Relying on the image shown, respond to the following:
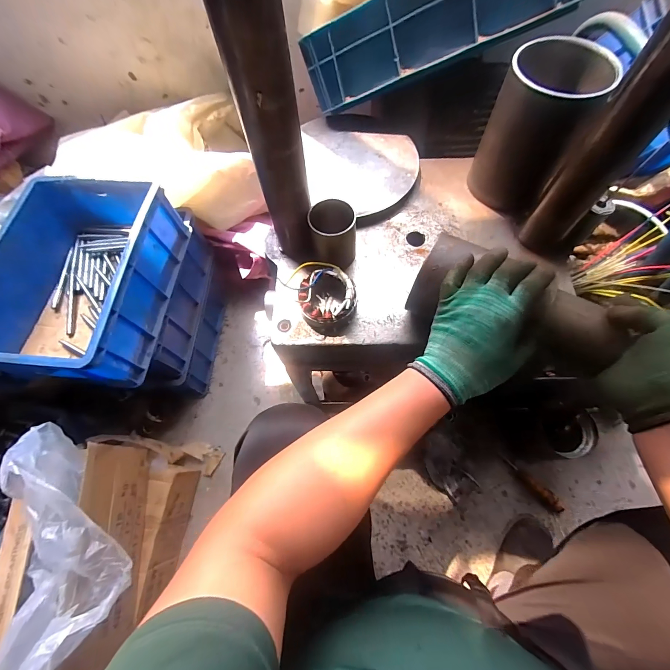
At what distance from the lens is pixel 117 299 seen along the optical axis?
549 millimetres

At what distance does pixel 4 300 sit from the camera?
2.045 ft

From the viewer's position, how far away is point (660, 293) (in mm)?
493

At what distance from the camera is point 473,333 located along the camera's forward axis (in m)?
0.34

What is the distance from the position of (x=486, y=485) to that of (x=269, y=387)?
0.60 m

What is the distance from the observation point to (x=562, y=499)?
0.77m

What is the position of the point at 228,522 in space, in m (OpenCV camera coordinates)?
(-0.093, 0.163, 0.281)

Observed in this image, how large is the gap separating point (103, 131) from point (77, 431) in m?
0.71

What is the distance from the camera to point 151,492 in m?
0.71

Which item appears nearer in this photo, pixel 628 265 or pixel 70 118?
pixel 628 265

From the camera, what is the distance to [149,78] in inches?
32.24

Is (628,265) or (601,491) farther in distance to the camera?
(601,491)

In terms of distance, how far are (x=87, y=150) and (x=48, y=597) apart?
33.21 inches

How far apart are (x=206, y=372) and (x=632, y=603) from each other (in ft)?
2.93

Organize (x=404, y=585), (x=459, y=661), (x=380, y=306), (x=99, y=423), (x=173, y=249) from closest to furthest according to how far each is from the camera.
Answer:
(x=459, y=661), (x=404, y=585), (x=380, y=306), (x=173, y=249), (x=99, y=423)

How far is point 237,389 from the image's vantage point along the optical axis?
888mm

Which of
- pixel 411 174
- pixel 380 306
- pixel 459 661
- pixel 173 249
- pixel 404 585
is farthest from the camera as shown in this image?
pixel 173 249

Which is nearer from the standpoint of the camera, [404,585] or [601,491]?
[404,585]

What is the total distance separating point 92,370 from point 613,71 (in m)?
0.87

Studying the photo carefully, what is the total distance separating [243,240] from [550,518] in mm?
1005

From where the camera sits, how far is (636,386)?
30.5 centimetres

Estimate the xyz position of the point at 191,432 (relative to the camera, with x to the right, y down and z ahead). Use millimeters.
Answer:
(-376, 255, 844)

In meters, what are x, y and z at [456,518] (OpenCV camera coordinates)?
(0.286, 0.430, 0.756)
